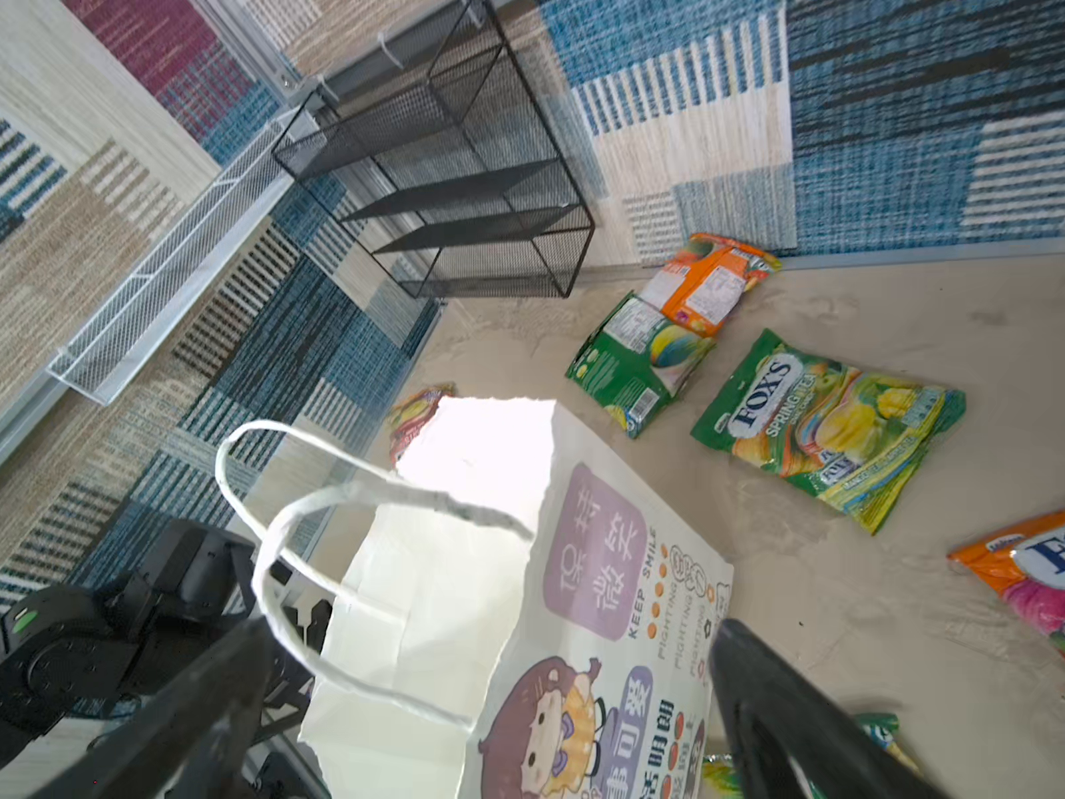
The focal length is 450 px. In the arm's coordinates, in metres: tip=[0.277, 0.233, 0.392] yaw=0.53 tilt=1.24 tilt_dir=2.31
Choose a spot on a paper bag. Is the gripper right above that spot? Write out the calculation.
Paper bag: pixel (548, 636)
Going straight down, the gripper lands at: (741, 762)
Offset right in the picture ≈ -0.041 m
Offset up in the picture ≈ 0.035 m
Picture right, in the arm's axes = (cos(yaw), sin(yaw)) = (cos(0.53), sin(0.53)) = (0.863, 0.506)
Picture up, in the arm's axes = (-sin(yaw), cos(yaw)) = (-0.506, 0.863)
Move = offset right × picture right + offset up × picture up = -0.041 × (0.863, 0.506) + 0.035 × (-0.506, 0.863) = (-0.053, 0.009) m
Target = tip + move = (0.277, 0.233) + (-0.053, 0.009) = (0.224, 0.242) m
Length of the move = √((-0.053)² + 0.009²) = 0.054 m
Lined up (within 0.02 m)? 0.054 ≥ 0.02, so no
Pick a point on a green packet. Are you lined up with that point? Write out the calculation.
Green packet: pixel (833, 425)
Going straight down, the gripper lands at: (741, 762)
Offset right in the picture ≈ 0.157 m
Offset up in the picture ≈ 0.214 m
Picture right, in the arm's axes = (cos(yaw), sin(yaw)) = (cos(0.53), sin(0.53)) = (0.863, 0.506)
Picture up, in the arm's axes = (-sin(yaw), cos(yaw)) = (-0.506, 0.863)
Move = offset right × picture right + offset up × picture up = 0.157 × (0.863, 0.506) + 0.214 × (-0.506, 0.863) = (0.027, 0.264) m
Target = tip + move = (0.277, 0.233) + (0.027, 0.264) = (0.304, 0.497) m
Length of the move = √(0.027² + 0.264²) = 0.265 m
Lined up (within 0.02 m)? 0.265 ≥ 0.02, so no
